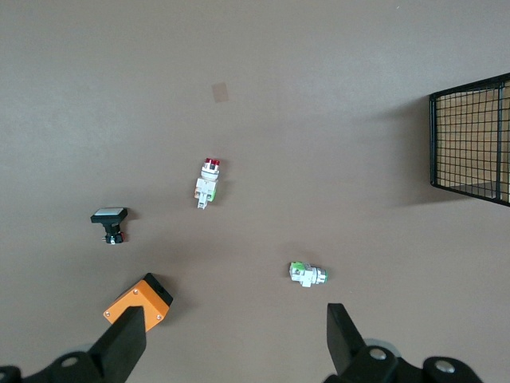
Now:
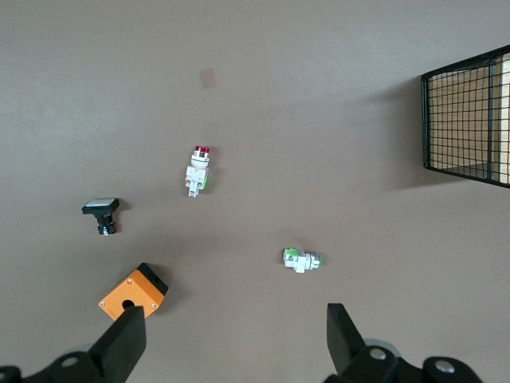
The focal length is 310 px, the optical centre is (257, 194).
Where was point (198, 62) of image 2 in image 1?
[211, 76]
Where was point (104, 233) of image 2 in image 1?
[112, 242]
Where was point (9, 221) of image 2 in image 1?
[17, 228]
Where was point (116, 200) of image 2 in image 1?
[125, 210]
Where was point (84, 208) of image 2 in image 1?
[92, 217]
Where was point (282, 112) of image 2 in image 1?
[292, 127]
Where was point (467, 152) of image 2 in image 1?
[475, 171]
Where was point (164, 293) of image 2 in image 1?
[169, 304]
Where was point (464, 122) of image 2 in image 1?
[473, 142]
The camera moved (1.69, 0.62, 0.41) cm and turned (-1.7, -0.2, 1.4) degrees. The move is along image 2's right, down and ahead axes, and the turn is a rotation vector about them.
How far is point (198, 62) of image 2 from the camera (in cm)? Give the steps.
In image 1: (211, 76)
Lens distortion: small
Corrected for the turn = (211, 76) rotated by (1.7, 0.2, -1.4) degrees = (209, 67)
Disparity in x = 209 - 198 = 11 px
Pixels from centre = 209 - 257 = -48 px
Depth = (focal length * move right - pixels from centre * move ahead) / disparity = (310 * 1.69 - (-48) * 0.41) / 11 = (523.9 - (-19.68)) / 11 = 543.58 / 11 = 49.4 cm
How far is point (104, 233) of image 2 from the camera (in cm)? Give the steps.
In image 1: (112, 242)
Lens distortion: small
Corrected for the turn = (112, 242) rotated by (1.7, 0.2, -1.4) degrees = (115, 236)
Disparity in x = 115 - 104 = 11 px
Pixels from centre = 115 - 257 = -142 px
Depth = (focal length * move right - pixels from centre * move ahead) / disparity = (310 * 1.69 - (-142) * 0.41) / 11 = (523.9 - (-58.22)) / 11 = 582.12 / 11 = 52.9 cm
